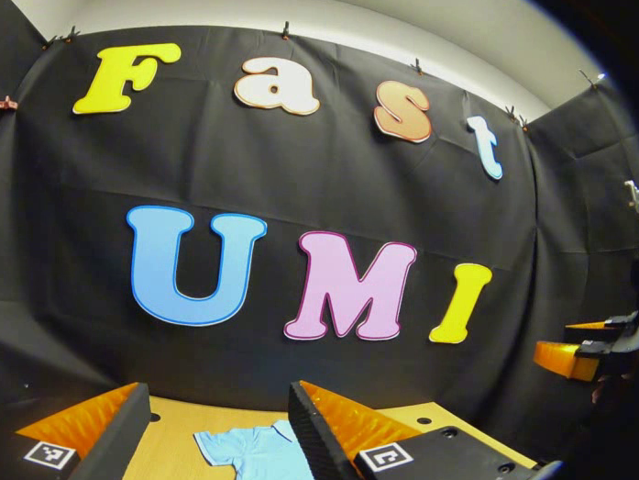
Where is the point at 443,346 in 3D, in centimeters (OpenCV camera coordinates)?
(46.4, 39.7, 91.4)

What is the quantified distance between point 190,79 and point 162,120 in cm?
17.1

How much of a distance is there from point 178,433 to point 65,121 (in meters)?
1.00

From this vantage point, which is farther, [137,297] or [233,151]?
[233,151]

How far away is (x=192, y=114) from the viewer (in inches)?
25.33

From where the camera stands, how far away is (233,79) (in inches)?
27.17

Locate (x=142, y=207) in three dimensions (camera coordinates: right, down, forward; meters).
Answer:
(-0.399, -0.090, 0.590)

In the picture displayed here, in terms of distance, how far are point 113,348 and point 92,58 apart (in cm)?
99.6

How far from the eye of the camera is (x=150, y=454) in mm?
407

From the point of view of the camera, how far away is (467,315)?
36.19 inches

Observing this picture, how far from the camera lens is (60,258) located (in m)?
0.51

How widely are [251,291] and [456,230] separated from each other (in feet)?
2.20

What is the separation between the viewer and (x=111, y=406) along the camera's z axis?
0.09 metres

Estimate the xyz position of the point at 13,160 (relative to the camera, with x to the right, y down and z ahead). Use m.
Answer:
(-0.742, -0.263, 0.417)

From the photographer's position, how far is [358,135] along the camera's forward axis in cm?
81.7

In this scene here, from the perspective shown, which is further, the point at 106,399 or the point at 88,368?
the point at 88,368

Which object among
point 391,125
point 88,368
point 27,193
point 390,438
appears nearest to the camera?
point 390,438

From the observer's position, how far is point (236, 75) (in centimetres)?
69.3

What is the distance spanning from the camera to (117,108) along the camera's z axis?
1.859 feet

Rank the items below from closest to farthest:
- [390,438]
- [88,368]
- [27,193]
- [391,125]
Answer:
[390,438] → [27,193] → [88,368] → [391,125]

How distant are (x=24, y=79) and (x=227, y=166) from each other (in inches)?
29.10

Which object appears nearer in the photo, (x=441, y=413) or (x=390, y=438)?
(x=390, y=438)

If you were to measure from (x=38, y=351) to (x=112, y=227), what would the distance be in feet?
1.52
